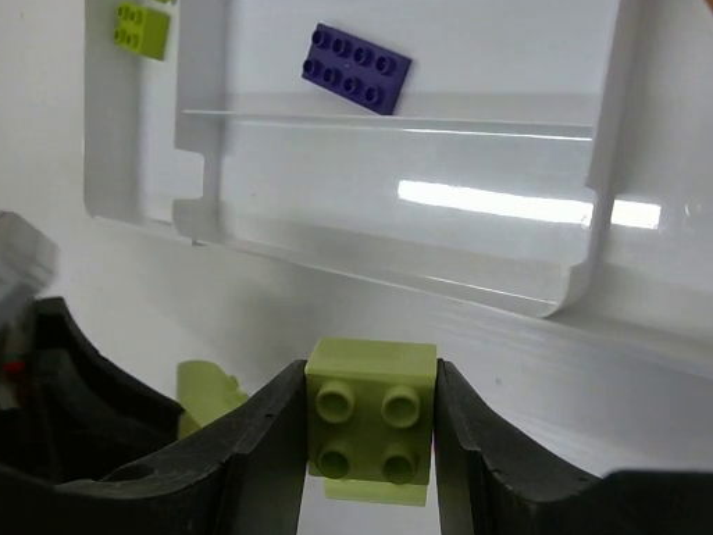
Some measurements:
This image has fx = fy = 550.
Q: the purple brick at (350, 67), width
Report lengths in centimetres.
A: About 3 cm
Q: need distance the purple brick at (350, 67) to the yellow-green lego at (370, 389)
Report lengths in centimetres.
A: About 22 cm
